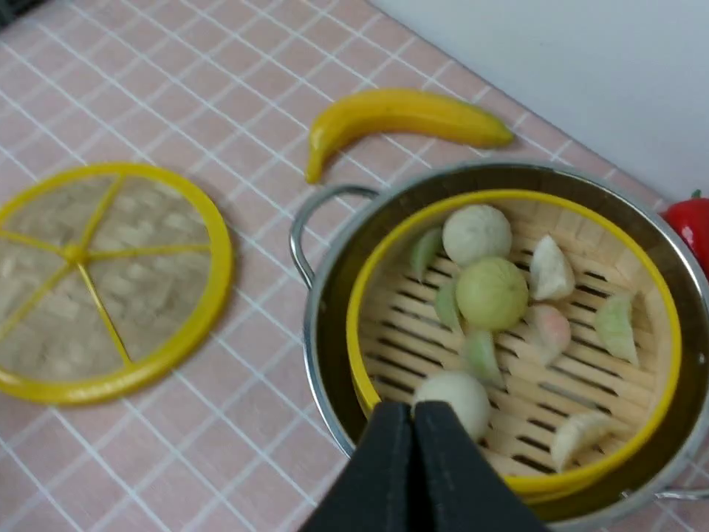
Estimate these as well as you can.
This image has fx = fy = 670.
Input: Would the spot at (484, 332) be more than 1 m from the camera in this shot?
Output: no
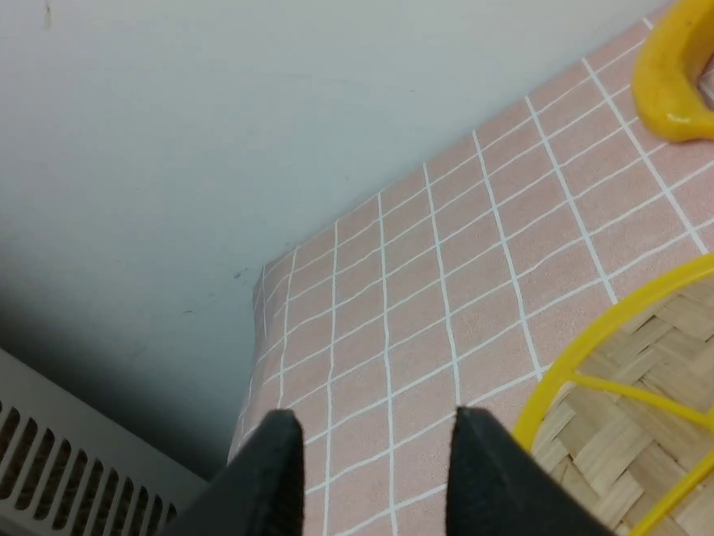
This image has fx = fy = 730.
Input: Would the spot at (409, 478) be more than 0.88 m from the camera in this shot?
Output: no
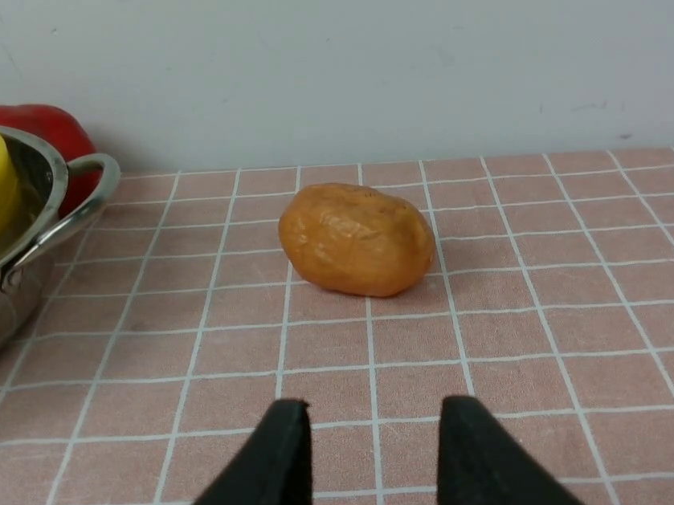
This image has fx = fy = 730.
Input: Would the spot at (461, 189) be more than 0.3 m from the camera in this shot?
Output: yes
